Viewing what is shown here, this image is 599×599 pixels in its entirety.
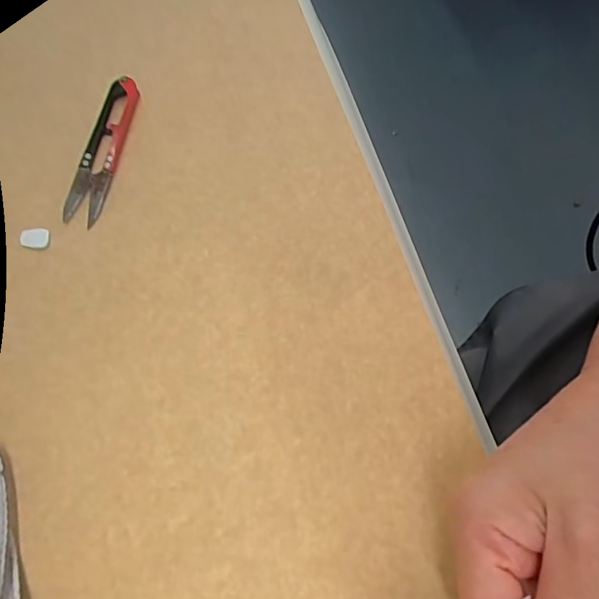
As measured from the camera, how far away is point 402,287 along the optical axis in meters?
0.285

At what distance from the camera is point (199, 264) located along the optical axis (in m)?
0.296

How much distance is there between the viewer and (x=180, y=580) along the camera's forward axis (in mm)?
243

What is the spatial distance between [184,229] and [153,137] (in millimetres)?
73

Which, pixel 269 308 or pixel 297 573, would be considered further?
pixel 269 308

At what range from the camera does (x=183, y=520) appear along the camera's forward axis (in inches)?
9.91

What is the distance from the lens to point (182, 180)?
314mm

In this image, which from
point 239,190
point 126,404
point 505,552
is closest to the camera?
point 505,552

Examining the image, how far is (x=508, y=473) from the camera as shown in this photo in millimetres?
191

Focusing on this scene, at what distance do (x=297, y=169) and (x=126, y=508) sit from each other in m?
0.215

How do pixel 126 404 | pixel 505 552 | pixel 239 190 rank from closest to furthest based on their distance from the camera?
1. pixel 505 552
2. pixel 126 404
3. pixel 239 190

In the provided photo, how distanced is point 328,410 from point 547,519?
0.378 ft

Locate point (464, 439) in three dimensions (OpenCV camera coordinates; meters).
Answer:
(0.084, 0.072, 0.256)

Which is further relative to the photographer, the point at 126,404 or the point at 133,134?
the point at 133,134

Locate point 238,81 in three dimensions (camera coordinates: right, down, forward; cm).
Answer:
(-4.2, -14.8, 33.9)

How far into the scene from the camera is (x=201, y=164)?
318 mm

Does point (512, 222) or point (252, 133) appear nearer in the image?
point (252, 133)

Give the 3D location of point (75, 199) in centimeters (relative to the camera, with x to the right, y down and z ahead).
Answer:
(-13.9, -6.2, 31.1)

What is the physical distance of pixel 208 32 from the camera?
360 millimetres

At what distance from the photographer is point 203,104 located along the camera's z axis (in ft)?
1.091

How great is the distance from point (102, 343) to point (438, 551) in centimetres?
20.8

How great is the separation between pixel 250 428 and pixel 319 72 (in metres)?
0.240

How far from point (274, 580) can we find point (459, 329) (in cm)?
99.0
